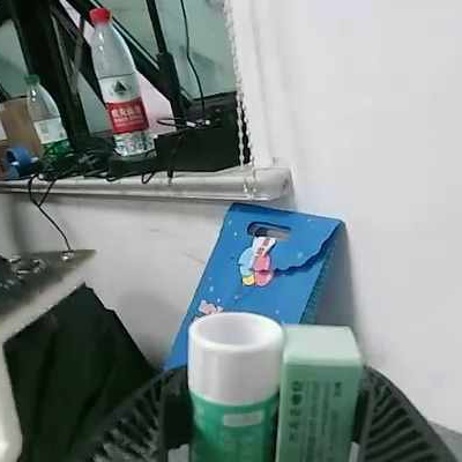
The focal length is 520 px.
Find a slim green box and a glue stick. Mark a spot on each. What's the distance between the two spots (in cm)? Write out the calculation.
Slim green box: at (313, 440), depth ≈ 11.7 cm
Glue stick: at (232, 449), depth ≈ 11.5 cm
Gap in the image plane ≈ 1.8 cm
Depth gap = 11.7 - 11.5 = 0.2 cm
Distance = sqrt(gap in the image plane^2 + depth gap^2) = sqrt(1.8^2 + 0.2^2) = 1.8 cm
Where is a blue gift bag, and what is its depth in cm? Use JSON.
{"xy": [256, 278], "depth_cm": 59.7}
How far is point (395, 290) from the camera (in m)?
0.533
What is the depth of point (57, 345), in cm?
83.4
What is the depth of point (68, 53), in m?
1.502
